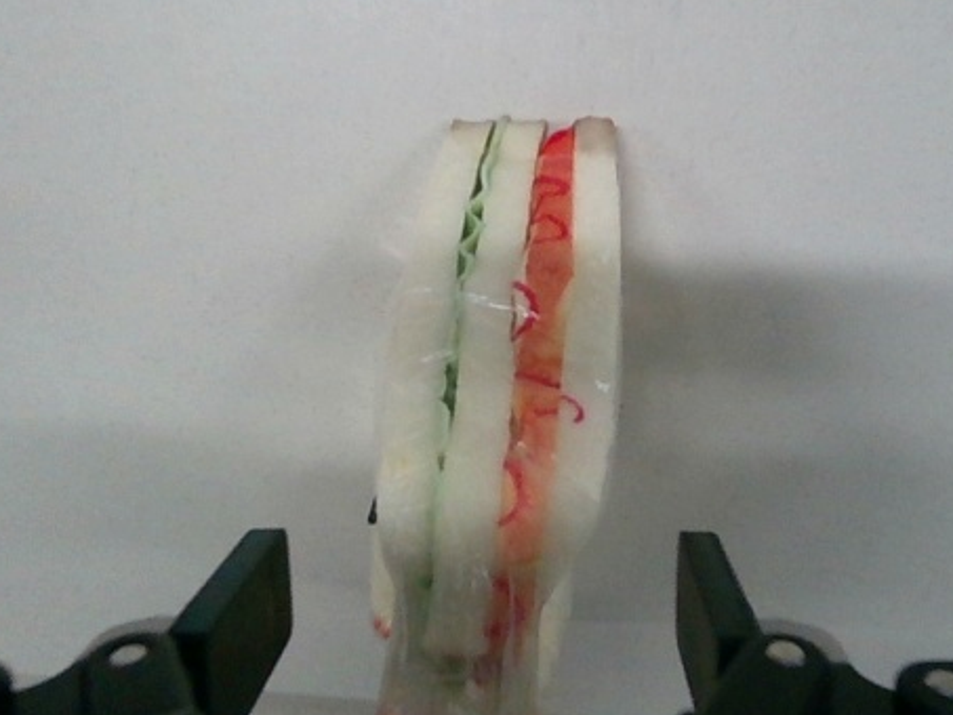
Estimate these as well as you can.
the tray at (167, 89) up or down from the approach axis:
up
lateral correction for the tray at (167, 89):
left
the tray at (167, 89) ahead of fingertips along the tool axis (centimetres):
7.9
